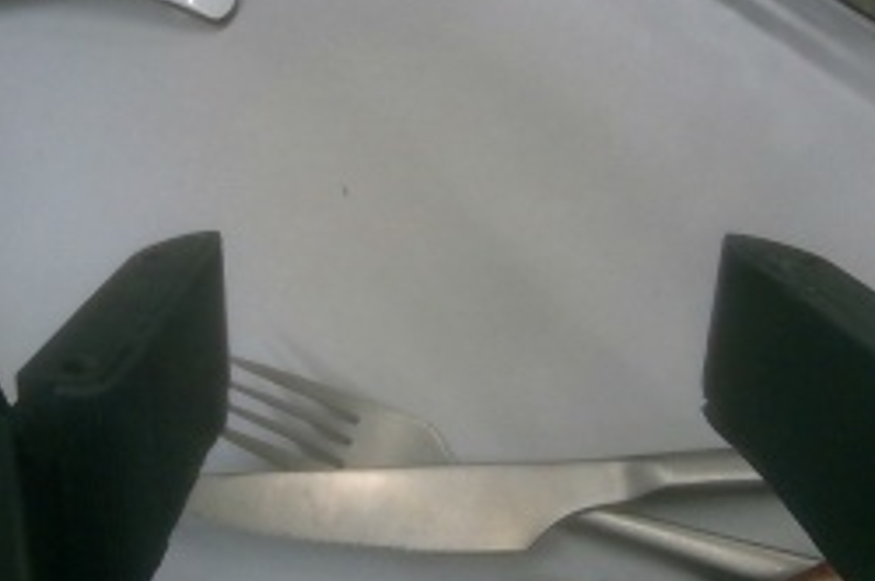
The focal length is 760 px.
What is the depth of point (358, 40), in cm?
25.3
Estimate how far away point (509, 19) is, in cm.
25.0
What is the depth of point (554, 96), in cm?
23.5
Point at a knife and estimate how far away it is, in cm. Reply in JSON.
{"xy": [463, 505], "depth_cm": 17.6}
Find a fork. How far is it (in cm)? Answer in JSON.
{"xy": [334, 428], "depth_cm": 19.1}
